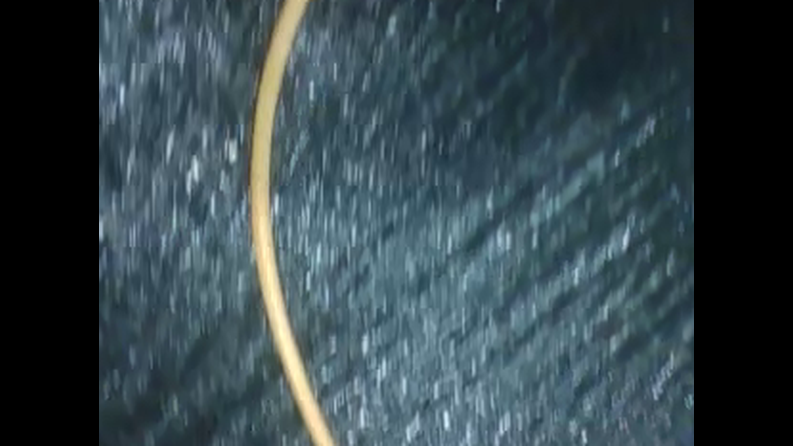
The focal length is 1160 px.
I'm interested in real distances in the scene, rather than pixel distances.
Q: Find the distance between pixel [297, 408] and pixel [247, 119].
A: 9.6cm.
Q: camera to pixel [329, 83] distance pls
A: 37.4cm.
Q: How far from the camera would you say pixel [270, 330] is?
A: 37.9cm.
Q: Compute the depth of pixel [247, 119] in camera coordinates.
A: 37.4cm.
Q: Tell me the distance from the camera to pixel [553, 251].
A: 38.1cm.
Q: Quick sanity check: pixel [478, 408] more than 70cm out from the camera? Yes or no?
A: No.
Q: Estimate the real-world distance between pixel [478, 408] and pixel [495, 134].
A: 9.1cm.
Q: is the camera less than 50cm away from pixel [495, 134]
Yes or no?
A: Yes.
